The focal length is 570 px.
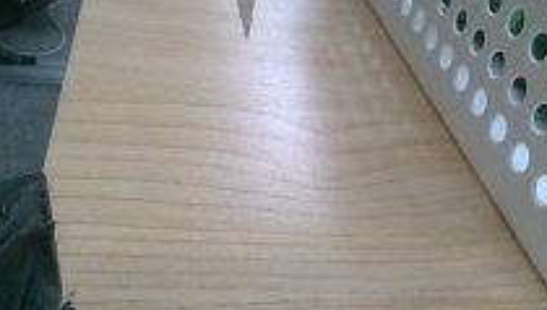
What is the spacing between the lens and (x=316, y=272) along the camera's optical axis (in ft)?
0.512

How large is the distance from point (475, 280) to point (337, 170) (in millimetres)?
57

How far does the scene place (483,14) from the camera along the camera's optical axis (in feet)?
0.645

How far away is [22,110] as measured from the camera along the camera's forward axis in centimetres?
118.1

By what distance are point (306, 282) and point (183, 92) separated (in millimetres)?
92

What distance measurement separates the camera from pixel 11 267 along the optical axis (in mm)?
73

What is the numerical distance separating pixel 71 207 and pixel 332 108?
0.107 meters

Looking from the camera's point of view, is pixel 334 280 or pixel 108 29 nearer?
pixel 334 280

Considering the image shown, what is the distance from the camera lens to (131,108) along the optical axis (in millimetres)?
198

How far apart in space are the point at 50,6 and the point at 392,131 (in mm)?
1459

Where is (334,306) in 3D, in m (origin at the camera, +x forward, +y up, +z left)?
(0.148, -0.040, -0.016)

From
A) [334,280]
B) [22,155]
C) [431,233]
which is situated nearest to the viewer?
[334,280]

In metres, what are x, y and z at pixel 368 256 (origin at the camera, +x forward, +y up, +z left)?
(0.164, -0.030, -0.028)

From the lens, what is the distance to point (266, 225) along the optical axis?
0.547 ft

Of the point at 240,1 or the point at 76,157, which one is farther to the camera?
the point at 240,1

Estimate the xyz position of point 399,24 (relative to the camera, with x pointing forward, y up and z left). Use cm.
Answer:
(26.2, 6.0, -5.8)

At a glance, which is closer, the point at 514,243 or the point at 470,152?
the point at 514,243

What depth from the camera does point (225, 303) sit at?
0.467 feet

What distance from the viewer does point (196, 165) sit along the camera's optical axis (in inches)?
7.14

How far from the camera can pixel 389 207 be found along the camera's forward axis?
0.183 metres

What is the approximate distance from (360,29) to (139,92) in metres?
0.124

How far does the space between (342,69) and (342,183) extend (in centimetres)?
7.5

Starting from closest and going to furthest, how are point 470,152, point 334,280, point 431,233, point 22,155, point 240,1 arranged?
point 334,280 → point 431,233 → point 470,152 → point 240,1 → point 22,155
